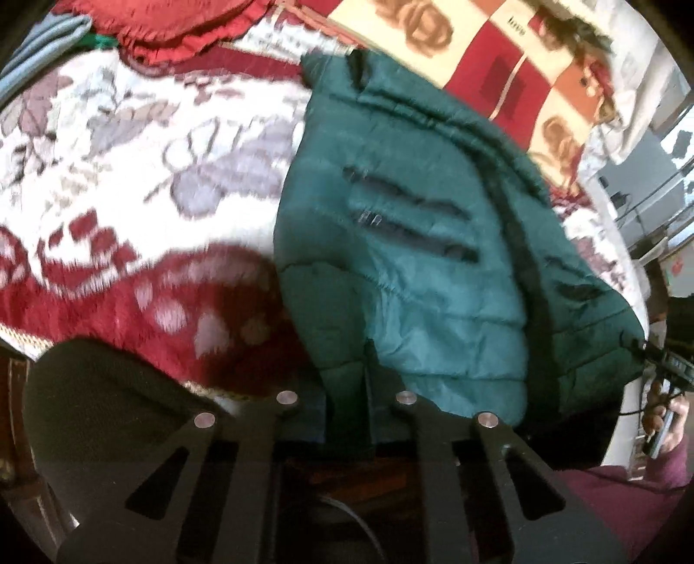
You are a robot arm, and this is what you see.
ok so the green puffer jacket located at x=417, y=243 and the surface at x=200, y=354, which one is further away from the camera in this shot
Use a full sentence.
Of the pair the green puffer jacket located at x=417, y=243 and the surface at x=200, y=354, the one farther out is the green puffer jacket located at x=417, y=243.

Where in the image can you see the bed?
x=130, y=174

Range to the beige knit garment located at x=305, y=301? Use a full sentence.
I can't find the beige knit garment in this picture.

